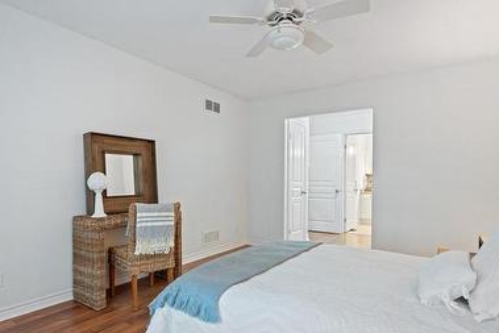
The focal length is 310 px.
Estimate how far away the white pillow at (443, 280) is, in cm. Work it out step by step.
Endpoints: (454, 250), (455, 311)
Actual size ≈ 27.6 cm
Size in the image = √((455 - 454)² + (311 - 250)²) = 61 px
Depth = focal length · actual size / size in the image = 310 · 27.6 / 61 = 140.3 cm
